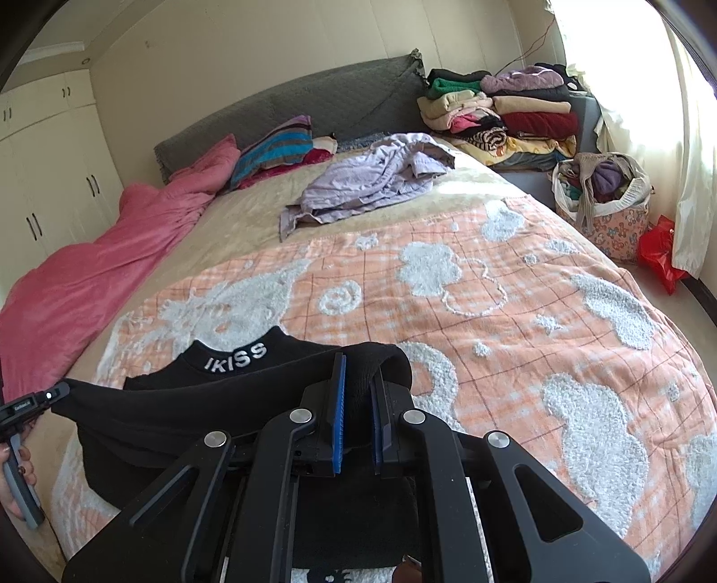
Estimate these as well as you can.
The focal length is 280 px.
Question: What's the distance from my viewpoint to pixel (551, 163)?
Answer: 111 centimetres

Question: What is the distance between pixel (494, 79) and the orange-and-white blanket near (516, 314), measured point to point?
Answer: 160 centimetres

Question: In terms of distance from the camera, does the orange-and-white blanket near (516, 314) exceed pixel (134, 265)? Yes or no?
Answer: No

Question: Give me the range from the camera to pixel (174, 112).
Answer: 158 centimetres

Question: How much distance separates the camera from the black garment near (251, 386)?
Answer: 14 centimetres

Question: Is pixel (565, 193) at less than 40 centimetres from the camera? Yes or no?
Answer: No

